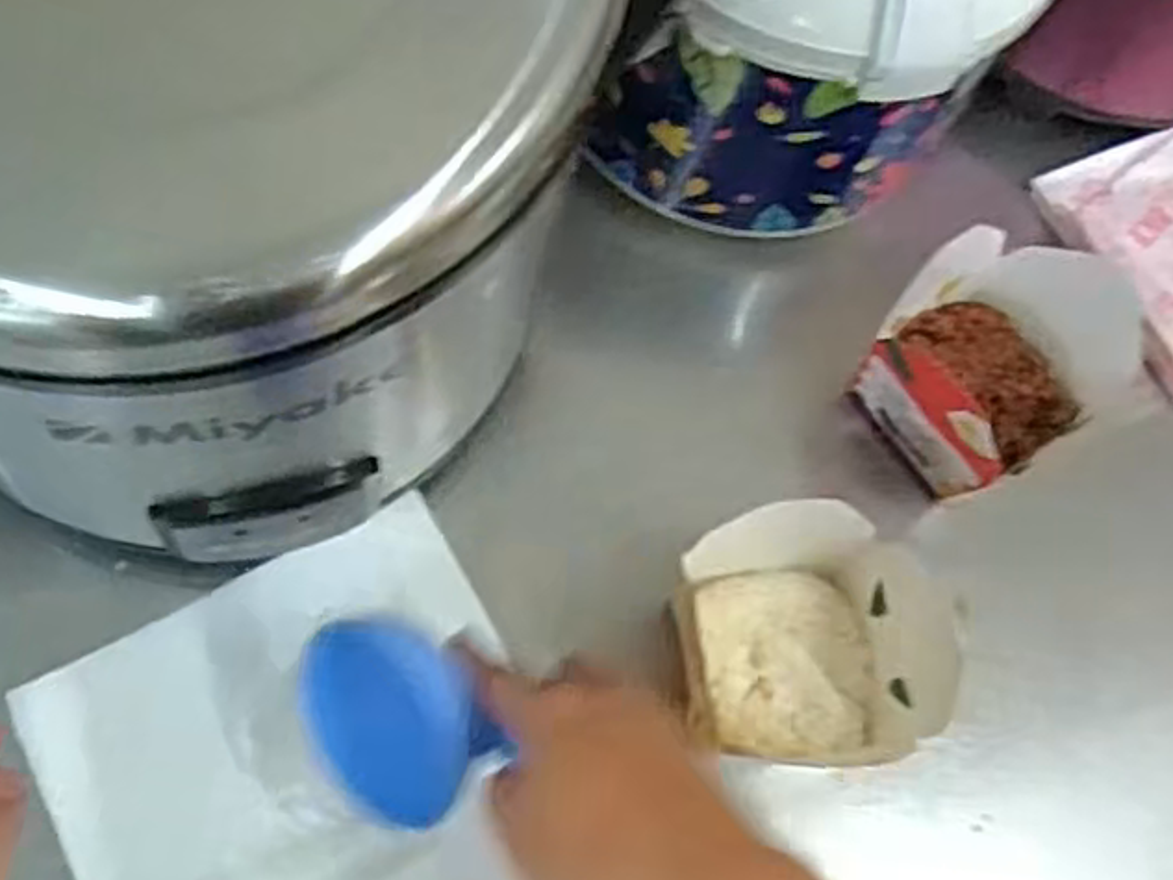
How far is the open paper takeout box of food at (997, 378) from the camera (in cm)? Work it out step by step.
Opposite edges: (869, 423), (1123, 274)
Actual size ≈ 16.9 cm
Size in pixels = sqrt((1123 - 869)^2 + (423 - 274)^2) = 294 px
Focal length ≈ 1210 px
Distance = focal length * actual size / size in pixels = 1210 * 16.9 / 294 = 69.6 cm
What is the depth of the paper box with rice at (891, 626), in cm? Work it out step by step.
Opposite edges: (674, 628), (957, 628)
Actual size ≈ 15.3 cm
Size in pixels = 957 - 674 = 283 px
Distance = focal length * actual size / size in pixels = 1210 * 15.3 / 283 = 65.4 cm
